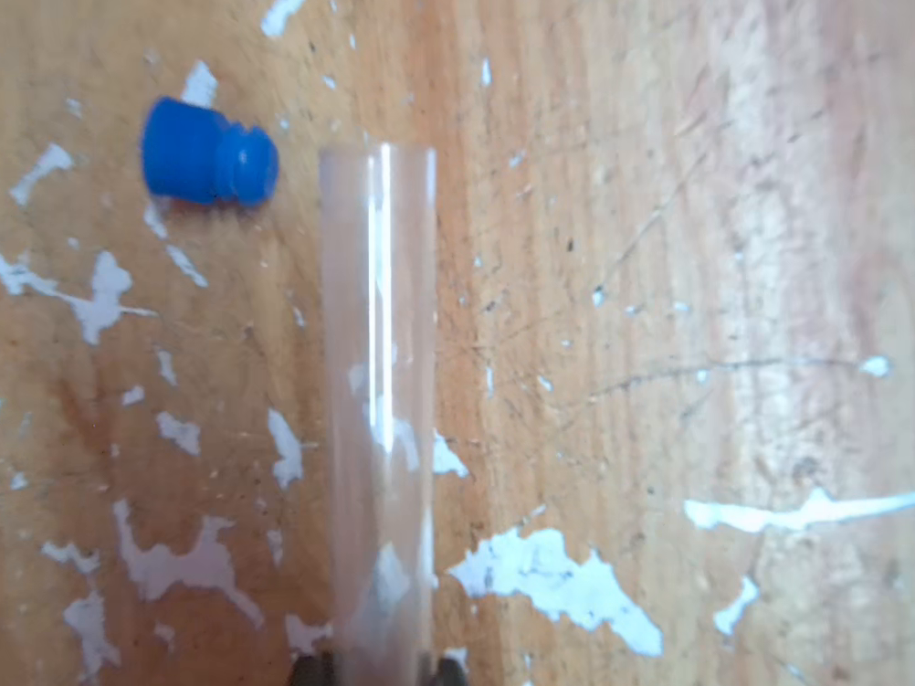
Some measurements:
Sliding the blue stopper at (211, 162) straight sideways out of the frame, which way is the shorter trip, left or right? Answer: left
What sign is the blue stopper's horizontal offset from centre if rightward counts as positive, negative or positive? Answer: negative
